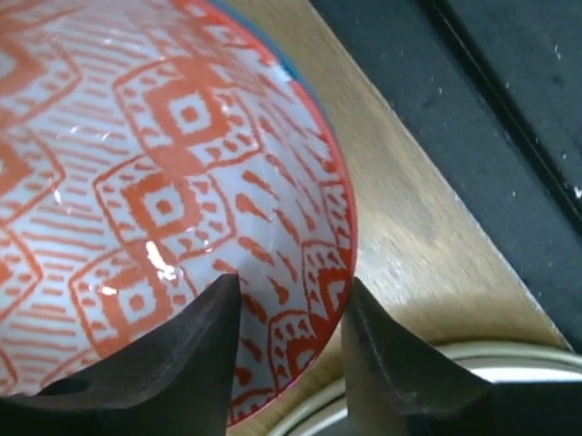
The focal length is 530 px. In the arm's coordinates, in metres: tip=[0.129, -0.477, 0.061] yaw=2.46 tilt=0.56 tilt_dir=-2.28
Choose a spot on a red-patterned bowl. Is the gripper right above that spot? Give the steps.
Red-patterned bowl: pixel (99, 145)
Where the gripper would land: (289, 287)
Gap right in the picture ≈ -0.050 m
Gap up in the picture ≈ 0.039 m
Picture right, in the arm's axes = (cos(yaw), sin(yaw)) = (cos(2.46), sin(2.46)) = (-0.777, 0.630)
Picture up, in the arm's axes = (-sin(yaw), cos(yaw)) = (-0.630, -0.777)
Move = gap right × picture right + gap up × picture up = -0.050 × (-0.777, 0.630) + 0.039 × (-0.630, -0.777) = (0.014, -0.062) m
Goal = tip + move = (0.129, -0.477) + (0.014, -0.062) = (0.143, -0.539) m
Distance to move = √(0.014² + (-0.062)²) = 0.064 m
Lined up (within 0.02 m)? 0.064 ≥ 0.02, so no
